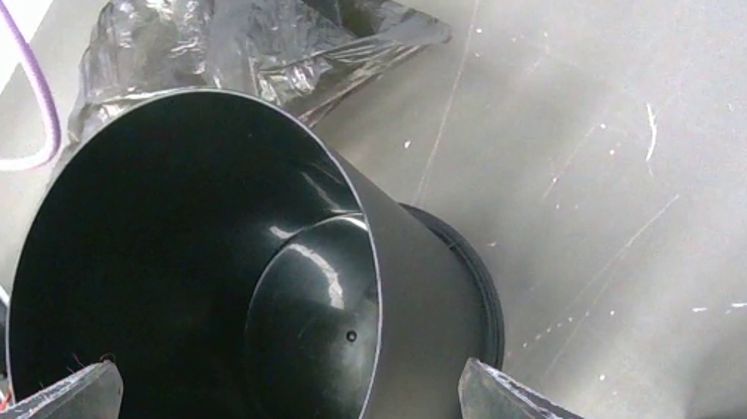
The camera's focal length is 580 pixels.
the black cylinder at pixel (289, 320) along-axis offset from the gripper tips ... 23 centimeters
